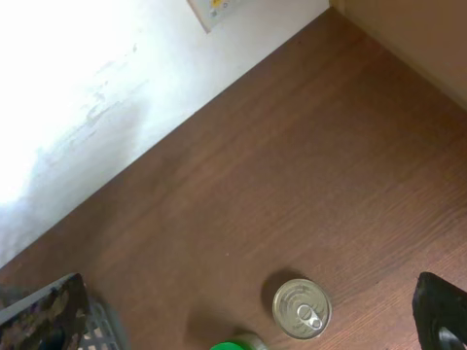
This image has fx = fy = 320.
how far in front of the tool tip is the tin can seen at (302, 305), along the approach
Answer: 232 millimetres
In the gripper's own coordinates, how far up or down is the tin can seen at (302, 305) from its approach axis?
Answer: 257 millimetres down
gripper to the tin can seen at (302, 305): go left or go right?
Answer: right
